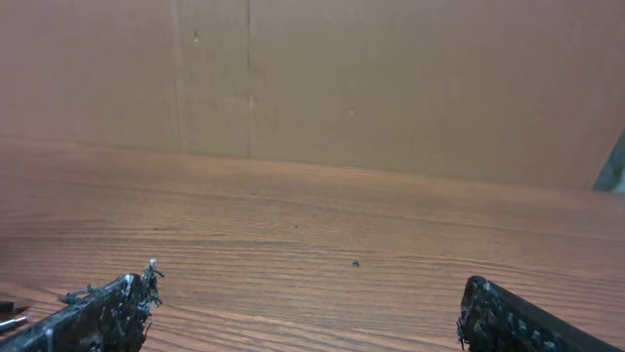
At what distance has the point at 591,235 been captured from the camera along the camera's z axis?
1.455 ft

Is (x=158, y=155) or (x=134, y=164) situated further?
(x=158, y=155)

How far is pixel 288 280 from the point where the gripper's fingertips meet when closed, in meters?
0.264

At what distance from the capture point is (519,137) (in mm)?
569

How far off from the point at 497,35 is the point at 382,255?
40.6cm

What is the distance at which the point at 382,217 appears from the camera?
0.465 metres

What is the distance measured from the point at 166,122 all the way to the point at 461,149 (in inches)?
22.72

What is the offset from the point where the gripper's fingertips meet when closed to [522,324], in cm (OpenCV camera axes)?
(4.8, -0.2, -2.5)

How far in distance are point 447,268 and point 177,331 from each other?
296 mm

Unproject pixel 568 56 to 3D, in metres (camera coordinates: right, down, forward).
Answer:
(0.417, -0.190, 0.507)

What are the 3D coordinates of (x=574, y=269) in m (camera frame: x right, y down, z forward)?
(0.318, 0.114, 0.378)

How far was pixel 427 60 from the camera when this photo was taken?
21.14 inches

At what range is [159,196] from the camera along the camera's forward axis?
1.621 ft

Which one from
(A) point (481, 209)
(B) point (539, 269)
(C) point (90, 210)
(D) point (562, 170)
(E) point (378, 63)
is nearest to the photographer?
(B) point (539, 269)

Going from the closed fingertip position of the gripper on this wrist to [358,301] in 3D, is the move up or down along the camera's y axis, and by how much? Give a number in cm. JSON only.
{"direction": "down", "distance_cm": 9.5}

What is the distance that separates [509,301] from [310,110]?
1.782 ft

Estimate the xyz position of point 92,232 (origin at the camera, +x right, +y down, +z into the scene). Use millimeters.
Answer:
(-281, 75, 406)

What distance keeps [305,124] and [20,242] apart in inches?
17.55

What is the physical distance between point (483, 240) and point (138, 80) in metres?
0.655

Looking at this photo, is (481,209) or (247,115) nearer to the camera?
(481,209)

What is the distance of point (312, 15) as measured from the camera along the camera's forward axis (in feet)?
1.742

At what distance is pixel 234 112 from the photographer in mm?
615

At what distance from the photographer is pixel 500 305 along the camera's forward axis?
78 mm

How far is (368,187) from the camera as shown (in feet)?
1.806

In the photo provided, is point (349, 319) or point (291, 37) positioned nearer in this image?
point (349, 319)

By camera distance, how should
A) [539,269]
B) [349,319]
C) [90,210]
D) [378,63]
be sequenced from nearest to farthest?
[349,319]
[539,269]
[90,210]
[378,63]

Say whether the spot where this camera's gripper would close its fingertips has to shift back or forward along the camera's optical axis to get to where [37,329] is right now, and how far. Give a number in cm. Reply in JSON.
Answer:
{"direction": "back", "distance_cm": 3.5}
